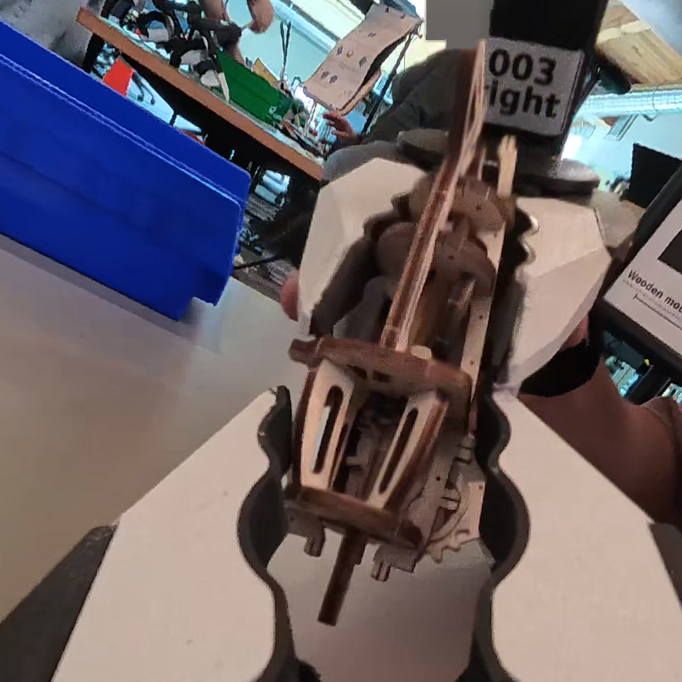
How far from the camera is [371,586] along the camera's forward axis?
305 mm

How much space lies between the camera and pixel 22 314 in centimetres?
38.2

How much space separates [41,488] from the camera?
25.4 cm

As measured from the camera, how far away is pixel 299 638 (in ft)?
0.800

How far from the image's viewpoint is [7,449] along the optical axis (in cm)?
26.6

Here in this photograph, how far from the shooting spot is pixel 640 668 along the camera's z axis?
0.063 meters
